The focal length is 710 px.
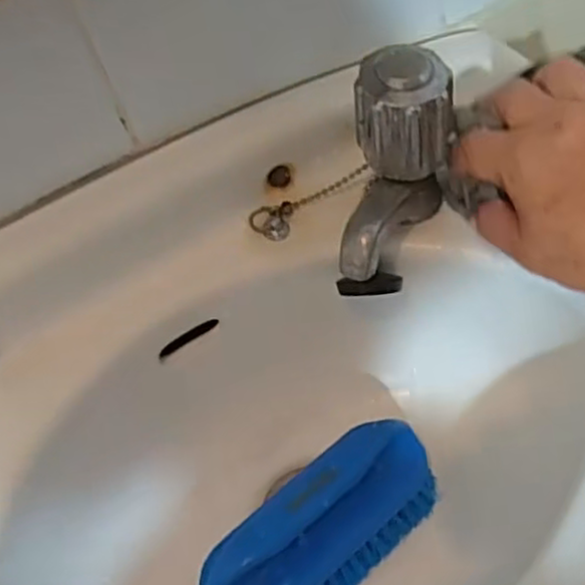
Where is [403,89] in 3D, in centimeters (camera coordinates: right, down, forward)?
(5.4, -9.2, 33.9)

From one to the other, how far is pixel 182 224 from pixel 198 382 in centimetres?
8.8

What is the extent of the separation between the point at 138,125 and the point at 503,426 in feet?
0.894

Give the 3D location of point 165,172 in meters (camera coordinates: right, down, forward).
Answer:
(-0.060, -0.058, 0.394)

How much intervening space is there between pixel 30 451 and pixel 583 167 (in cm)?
28.8

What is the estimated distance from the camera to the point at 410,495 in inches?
15.38

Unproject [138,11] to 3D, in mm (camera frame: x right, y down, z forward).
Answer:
(-61, -118, 351)

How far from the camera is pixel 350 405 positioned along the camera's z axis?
455mm

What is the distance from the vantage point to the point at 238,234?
406mm

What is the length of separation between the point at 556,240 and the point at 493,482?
0.635 ft

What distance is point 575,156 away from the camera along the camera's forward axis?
31.8 centimetres

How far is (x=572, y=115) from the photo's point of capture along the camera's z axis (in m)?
0.327

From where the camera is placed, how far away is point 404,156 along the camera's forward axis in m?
0.354

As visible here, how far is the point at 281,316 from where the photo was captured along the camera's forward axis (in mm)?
425

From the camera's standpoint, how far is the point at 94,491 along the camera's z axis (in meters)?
0.382

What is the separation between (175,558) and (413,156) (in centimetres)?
26.3

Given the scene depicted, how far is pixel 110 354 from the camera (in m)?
0.385

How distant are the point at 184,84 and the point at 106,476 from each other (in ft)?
0.659
